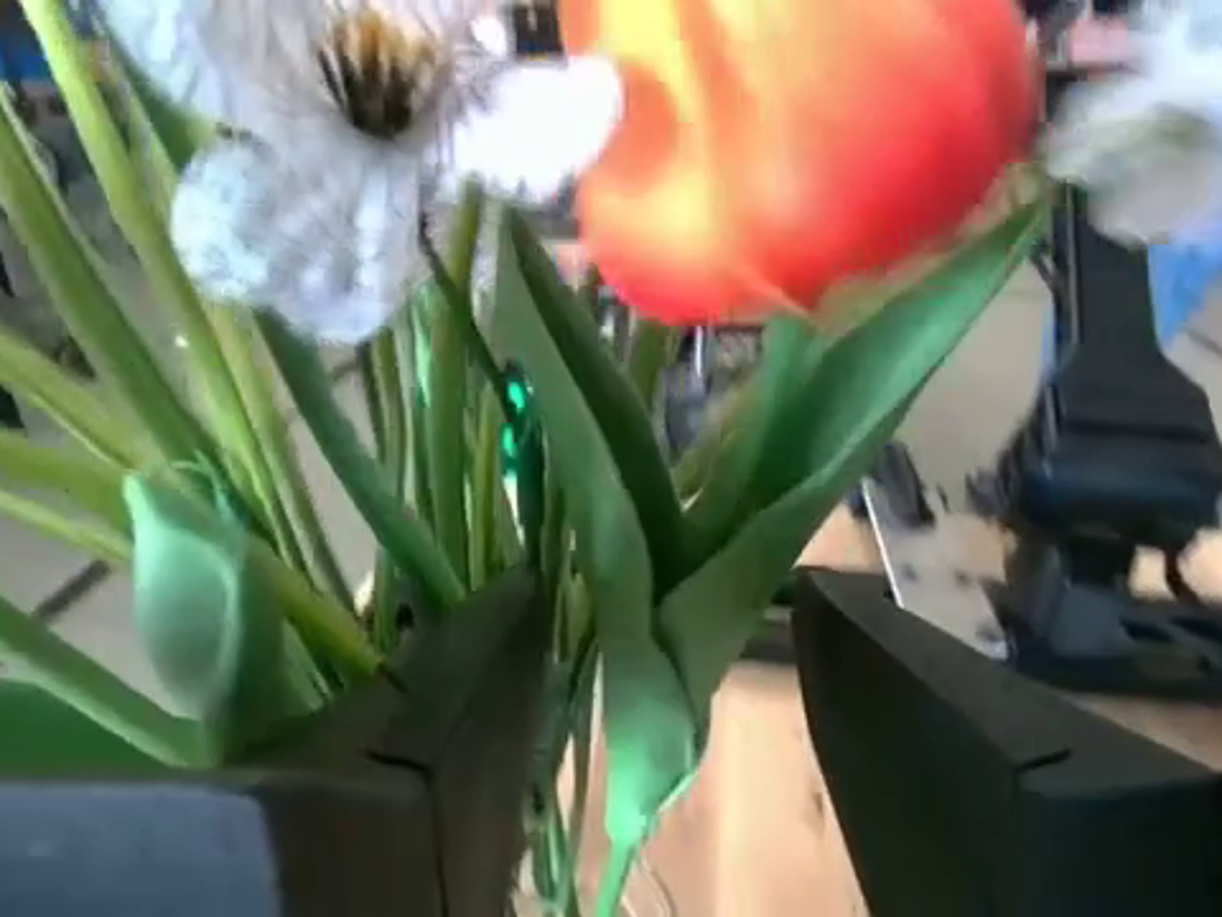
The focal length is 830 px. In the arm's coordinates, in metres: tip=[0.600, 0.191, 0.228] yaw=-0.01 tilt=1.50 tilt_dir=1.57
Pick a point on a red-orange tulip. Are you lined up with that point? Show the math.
Red-orange tulip: at (800, 128)
Going straight down, the gripper lands at: (680, 609)
Gap right in the image ≈ 0.009 m
Gap up in the image ≈ -0.017 m (measured in the arm's xy plane; from this camera angle, the point appears above the landing spot)
Image right, in the arm's axes = (cos(yaw), sin(yaw)) = (cos(-0.01), sin(-0.01)) = (1.000, -0.010)
Image up, in the arm's axes = (-sin(yaw), cos(yaw)) = (0.010, 1.000)
Move = gap right × image right + gap up × image up = 0.009 × (1.000, -0.010) + (-0.017) × (0.010, 1.000) = (0.009, -0.017) m
Target = tip + move = (0.600, 0.191) + (0.009, -0.017) = (0.609, 0.174) m
Distance to move = √(0.009² + (-0.017)²) = 0.019 m
Lined up (within 0.02 m)? 0.019 < 0.02, so yes
